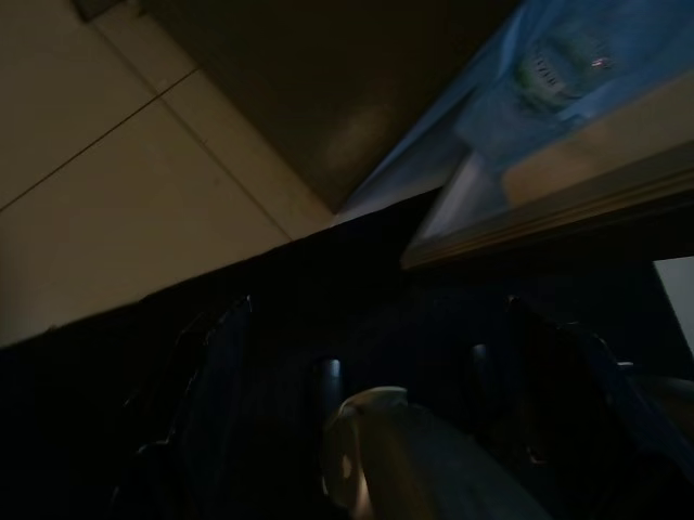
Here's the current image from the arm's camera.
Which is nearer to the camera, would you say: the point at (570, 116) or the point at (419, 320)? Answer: The point at (570, 116) sits closer.
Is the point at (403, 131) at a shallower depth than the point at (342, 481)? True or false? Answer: False.
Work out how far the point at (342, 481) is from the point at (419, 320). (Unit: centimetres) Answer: Just about 47cm.
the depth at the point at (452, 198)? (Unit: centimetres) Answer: Its depth is about 62cm.
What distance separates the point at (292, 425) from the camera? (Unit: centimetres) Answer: Around 67cm.
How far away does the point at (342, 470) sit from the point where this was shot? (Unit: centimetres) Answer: It's 29cm away.
